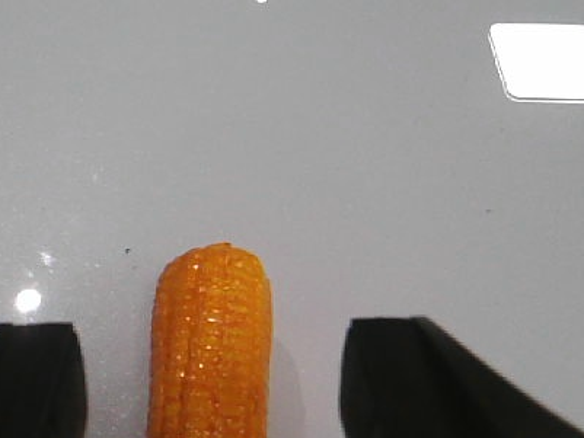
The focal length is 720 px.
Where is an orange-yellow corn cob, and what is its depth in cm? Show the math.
Position in the image: (210, 328)
Opposite edges: (151, 393), (267, 398)
Apparent span = √((267 − 151)² + (398 − 393)²) = 116 px
Actual span ≈ 3.8 cm
Distance from the camera = focal length × actual span / apparent span = 720 × 3.8 / 116 = 23.6 cm
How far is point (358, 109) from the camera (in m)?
0.37
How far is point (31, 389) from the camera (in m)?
0.09
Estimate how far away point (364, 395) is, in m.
0.10
